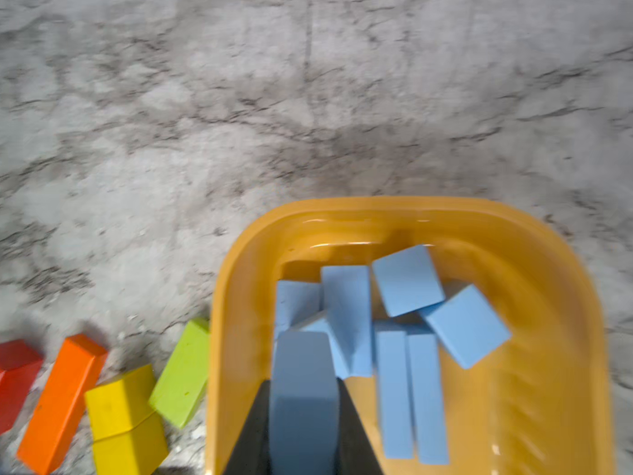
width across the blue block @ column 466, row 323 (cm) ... 3.1
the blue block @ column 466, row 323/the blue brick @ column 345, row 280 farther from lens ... blue brick
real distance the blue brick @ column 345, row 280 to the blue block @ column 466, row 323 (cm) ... 6.7
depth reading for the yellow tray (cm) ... 15.8
